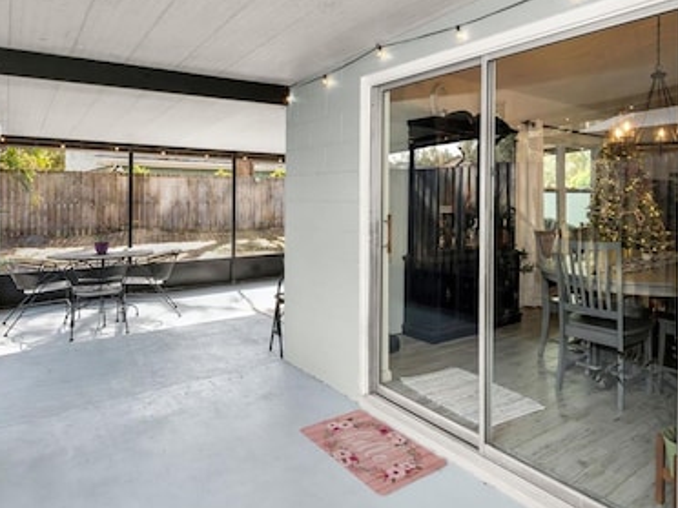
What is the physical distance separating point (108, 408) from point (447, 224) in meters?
2.71

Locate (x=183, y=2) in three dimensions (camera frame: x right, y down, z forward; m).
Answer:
(-0.76, -1.24, 2.45)

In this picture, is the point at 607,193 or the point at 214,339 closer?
the point at 607,193

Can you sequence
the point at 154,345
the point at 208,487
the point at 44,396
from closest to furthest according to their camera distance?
1. the point at 208,487
2. the point at 44,396
3. the point at 154,345

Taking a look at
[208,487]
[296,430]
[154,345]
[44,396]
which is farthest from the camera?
[154,345]

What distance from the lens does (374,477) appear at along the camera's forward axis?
246 centimetres

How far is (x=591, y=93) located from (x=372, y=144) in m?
1.91

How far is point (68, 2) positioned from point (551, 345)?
3.84 meters

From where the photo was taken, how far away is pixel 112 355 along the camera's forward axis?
440 centimetres

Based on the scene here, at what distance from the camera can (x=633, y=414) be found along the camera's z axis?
293cm

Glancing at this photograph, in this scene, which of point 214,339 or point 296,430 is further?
point 214,339

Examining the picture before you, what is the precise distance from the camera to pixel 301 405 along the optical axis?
334 cm

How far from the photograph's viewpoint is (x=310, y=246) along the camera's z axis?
3839 mm

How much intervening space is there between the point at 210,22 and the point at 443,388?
8.70 ft

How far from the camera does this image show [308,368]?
391 cm

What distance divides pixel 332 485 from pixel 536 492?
0.91 m

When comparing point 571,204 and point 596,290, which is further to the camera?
point 571,204

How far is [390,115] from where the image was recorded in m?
3.30

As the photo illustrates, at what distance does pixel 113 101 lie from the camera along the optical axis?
455 cm

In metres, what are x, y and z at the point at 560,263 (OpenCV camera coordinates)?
(1.47, 0.06, 3.29)

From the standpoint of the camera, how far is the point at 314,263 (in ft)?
12.4

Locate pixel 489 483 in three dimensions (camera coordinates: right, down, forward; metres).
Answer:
(0.71, 1.07, 2.40)

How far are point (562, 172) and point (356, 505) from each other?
302 centimetres
